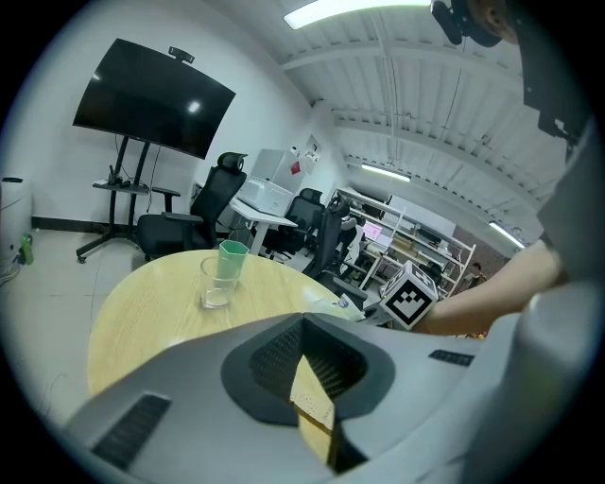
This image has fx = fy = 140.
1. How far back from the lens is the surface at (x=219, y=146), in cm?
approx. 184.5 cm
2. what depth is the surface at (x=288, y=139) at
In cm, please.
approx. 281.4 cm
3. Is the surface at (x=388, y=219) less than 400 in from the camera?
yes
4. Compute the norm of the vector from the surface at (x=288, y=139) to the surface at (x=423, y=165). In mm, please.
approx. 3980 mm
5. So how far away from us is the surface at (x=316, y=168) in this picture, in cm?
approx. 391.8 cm
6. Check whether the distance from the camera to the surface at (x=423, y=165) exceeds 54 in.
yes
